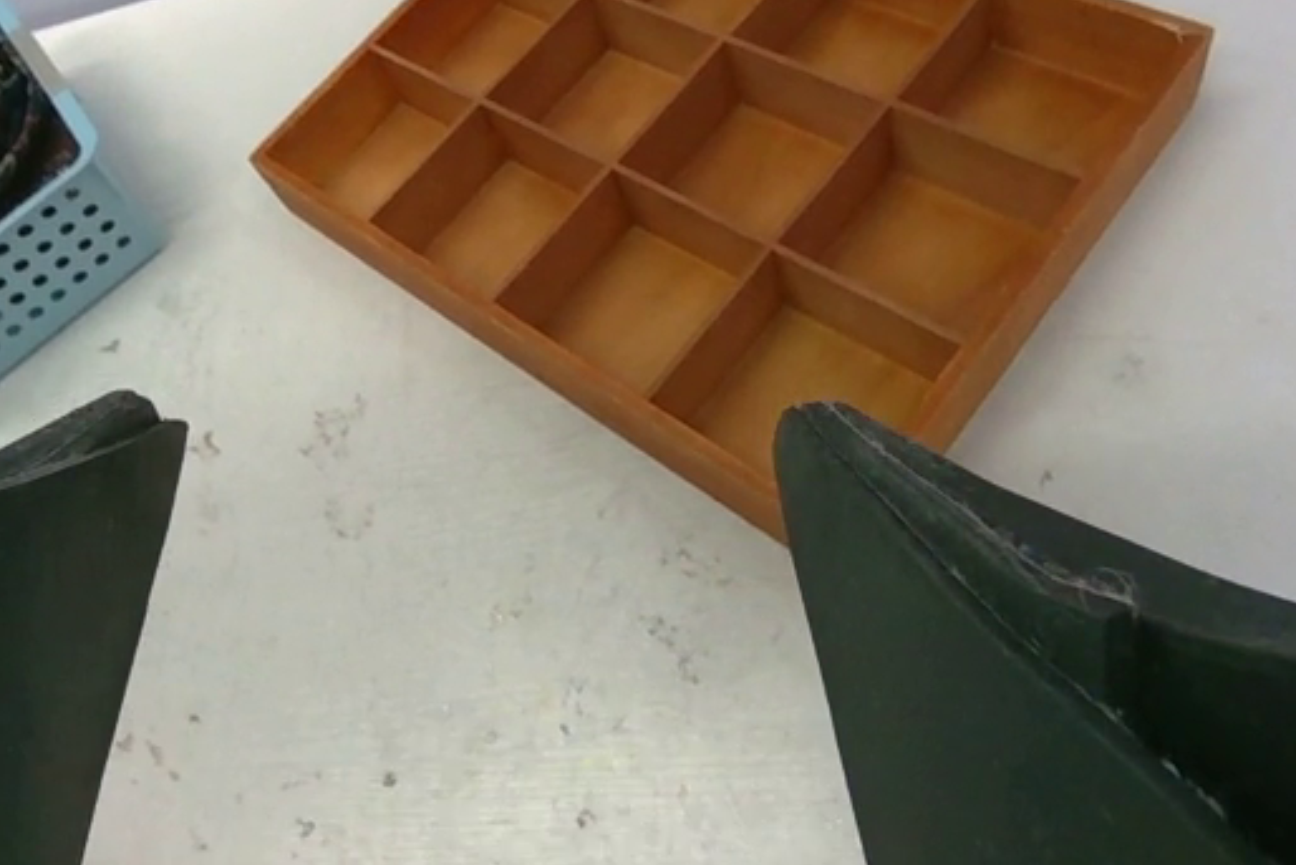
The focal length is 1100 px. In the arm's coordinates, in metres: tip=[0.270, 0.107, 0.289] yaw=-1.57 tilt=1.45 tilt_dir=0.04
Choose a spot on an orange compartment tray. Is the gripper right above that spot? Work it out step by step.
Orange compartment tray: at (732, 142)
Spot straight below the gripper: (742, 761)
Gap right in the picture ≈ 0.030 m
Gap up in the picture ≈ 0.270 m
Picture right, in the arm's axes = (cos(yaw), sin(yaw)) = (cos(-1.57), sin(-1.57)) = (0.001, -1.000)
Picture up, in the arm's axes = (-sin(yaw), cos(yaw)) = (1.000, 0.001)
Move = gap right × picture right + gap up × picture up = 0.030 × (0.001, -1.000) + 0.270 × (1.000, 0.001) = (0.270, -0.030) m
Goal = tip + move = (0.270, 0.107) + (0.270, -0.030) = (0.540, 0.077) m
Length of the move = √(0.270² + (-0.030)²) = 0.272 m
Lined up (within 0.02 m)? 0.272 ≥ 0.02, so no
